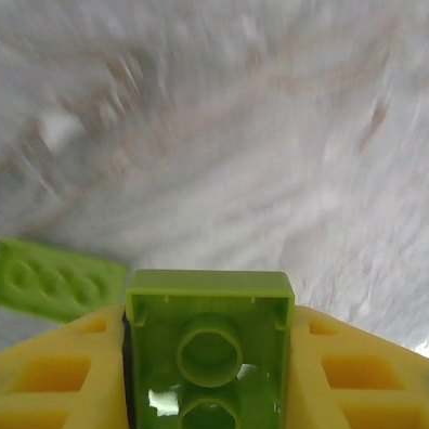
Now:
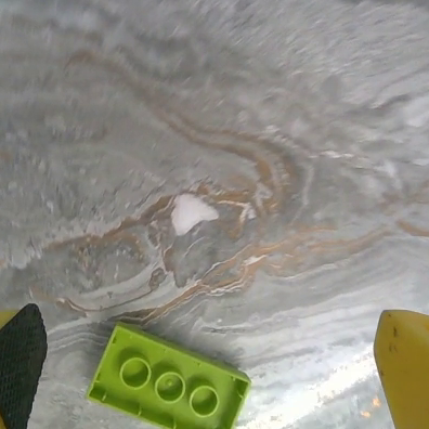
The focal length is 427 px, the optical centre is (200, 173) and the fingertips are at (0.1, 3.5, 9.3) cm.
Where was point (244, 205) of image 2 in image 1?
[102, 103]
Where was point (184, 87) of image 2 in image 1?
[30, 13]
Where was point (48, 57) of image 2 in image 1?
out of view
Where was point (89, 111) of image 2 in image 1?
out of view
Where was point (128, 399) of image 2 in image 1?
[26, 302]
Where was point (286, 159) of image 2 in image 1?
[135, 50]
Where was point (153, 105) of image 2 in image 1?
[7, 39]
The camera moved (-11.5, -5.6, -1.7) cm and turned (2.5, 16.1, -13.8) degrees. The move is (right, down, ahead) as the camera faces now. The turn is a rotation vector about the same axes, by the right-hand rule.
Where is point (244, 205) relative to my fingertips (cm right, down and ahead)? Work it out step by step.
In image 1: (102, 103)
Lens distortion: small
Corrected for the turn = (102, 103) rotated by (-2.5, -16.1, 13.8) degrees = (-14, 77)
Disparity in x = -14 − 244 = -258 px
Pixels from centre = -14 − 200 = -214 px
Depth = (focal length × move right − pixels from centre × move ahead) ÷ disparity = (427 × (-11.5) − (-214) × (-1.7)) ÷ (-258) = (-4910.5 − 363.8) ÷ (-258) = -5274.3 ÷ (-258) = 20.4 cm
Right of the camera = (x − centre x) × depth ÷ focal length = (244 − 200) × 20.4 ÷ 427 = 2.1 cm
Down from the camera = (y − centre y) × depth ÷ focal length = (205 − 173) × 20.4 ÷ 427 = 1.5 cm
From the fingertips = (right, down, depth) − fingertips = (2.1, 1.5, 20.4) − (0.1, 3.5, 9.3) = (2.0, -2.0, 11.1) cm
Between the fingers? no
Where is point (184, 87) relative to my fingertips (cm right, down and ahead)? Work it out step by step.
In image 1: (30, 13)
Lens distortion: small
Corrected for the turn = (30, 13) rotated by (-2.5, -16.1, 13.8) degrees = (-74, -45)
Disparity in x = -74 − 184 = -258 px
Pixels from centre = -74 − 200 = -274 px
Depth = (focal length × move right − pixels from centre × move ahead) ÷ disparity = (427 × (-11.5) − (-274) × (-1.7)) ÷ (-258) = (-4910.5 − 465.8) ÷ (-258) = -5376.3 ÷ (-258) = 20.8 cm
Right of the camera = (x − centre x) × depth ÷ focal length = (184 − 200) × 20.8 ÷ 427 = -0.8 cm
Down from the camera = (y − centre y) × depth ÷ focal length = (87 − 173) × 20.8 ÷ 427 = -4.2 cm
From the fingertips = (right, down, depth) − fingertips = (-0.8, -4.2, 20.8) − (0.1, 3.5, 9.3) = (-0.9, -7.7, 11.5) cm
Between the fingers? no
